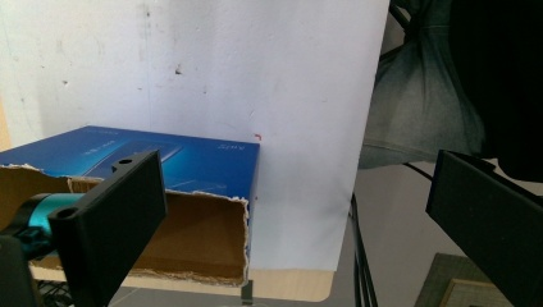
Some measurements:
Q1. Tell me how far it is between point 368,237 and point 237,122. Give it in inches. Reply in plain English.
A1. Between point 368,237 and point 237,122, the distance is 38.0 inches.

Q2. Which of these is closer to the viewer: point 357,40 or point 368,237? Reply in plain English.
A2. Between point 357,40 and point 368,237, the one that comes first in depth is point 357,40.

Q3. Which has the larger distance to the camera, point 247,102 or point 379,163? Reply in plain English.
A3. Of point 247,102 and point 379,163, the camera is farther from point 379,163.

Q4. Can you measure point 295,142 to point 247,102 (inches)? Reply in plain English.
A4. The 3D distance between point 295,142 and point 247,102 comes to 3.3 inches.

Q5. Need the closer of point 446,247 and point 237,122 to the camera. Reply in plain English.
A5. Between point 446,247 and point 237,122, the one more in the foreground is point 237,122.

